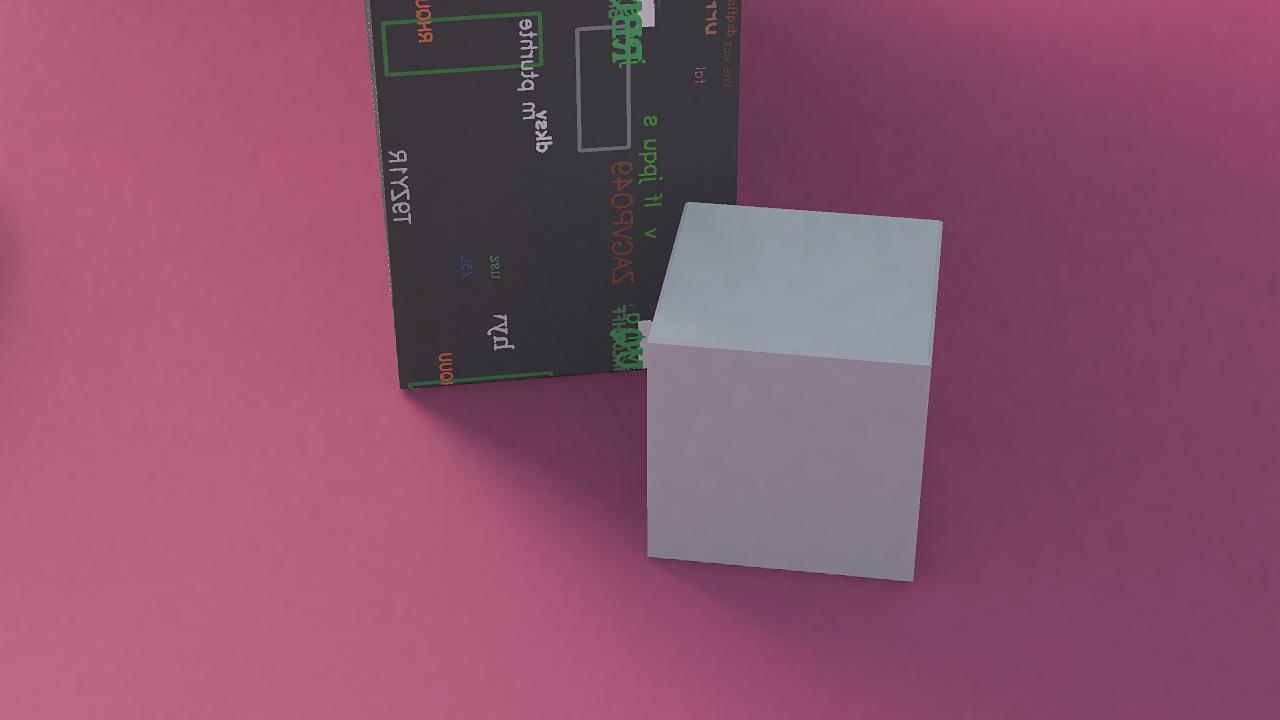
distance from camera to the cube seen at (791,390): 0.284 m
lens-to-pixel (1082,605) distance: 0.295 m
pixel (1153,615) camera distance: 0.293 m
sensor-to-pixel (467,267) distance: 0.326 m
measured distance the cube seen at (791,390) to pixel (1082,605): 0.050 m
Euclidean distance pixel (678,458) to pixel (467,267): 0.053 m
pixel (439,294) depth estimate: 0.328 m
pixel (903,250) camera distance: 0.301 m
